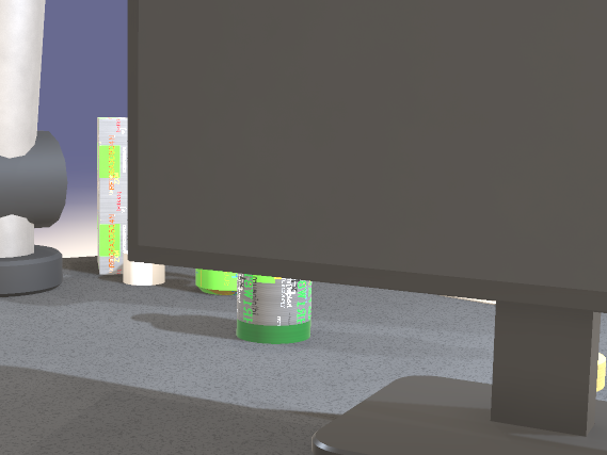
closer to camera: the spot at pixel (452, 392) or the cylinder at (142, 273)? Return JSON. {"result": "spot at pixel (452, 392)"}
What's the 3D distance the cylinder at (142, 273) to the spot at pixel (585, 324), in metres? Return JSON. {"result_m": 0.583}
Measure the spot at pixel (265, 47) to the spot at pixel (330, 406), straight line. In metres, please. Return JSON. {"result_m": 0.232}
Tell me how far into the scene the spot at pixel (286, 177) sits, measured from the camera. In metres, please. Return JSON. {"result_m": 0.625}
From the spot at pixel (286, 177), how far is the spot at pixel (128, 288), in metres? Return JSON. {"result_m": 0.451}
